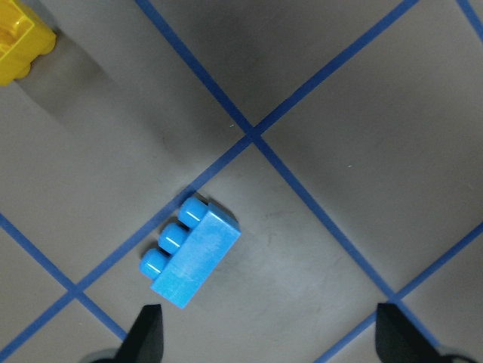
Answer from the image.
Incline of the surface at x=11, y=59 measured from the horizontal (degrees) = 86
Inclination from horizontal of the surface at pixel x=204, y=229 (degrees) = 1
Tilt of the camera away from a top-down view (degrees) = 11
